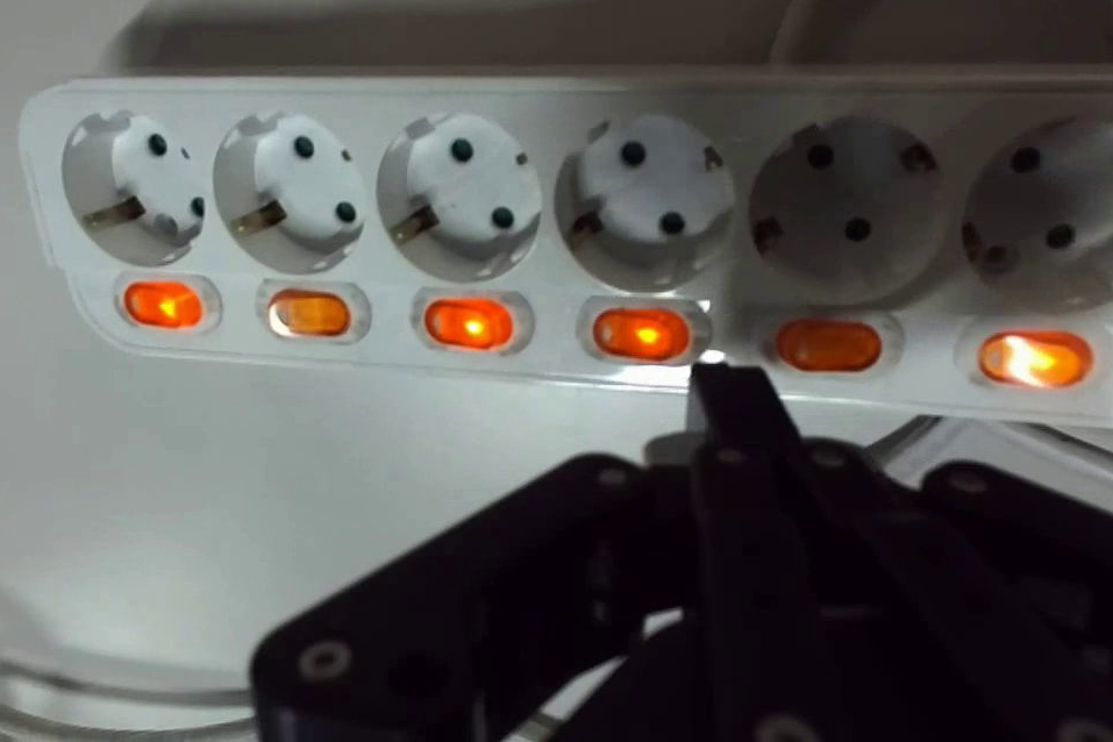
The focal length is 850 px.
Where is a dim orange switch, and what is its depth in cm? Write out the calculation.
Pixel: (828, 347)
Opposite edges: (773, 345), (883, 345)
Span in the image = 883 - 773 = 110 px
Real span ≈ 2.3 cm
Distance = focal length × real span / span in the image = 850 × 2.3 / 110 = 17.8 cm
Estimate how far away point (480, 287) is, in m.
0.200
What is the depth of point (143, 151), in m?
0.224
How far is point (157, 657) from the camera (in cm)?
32.4
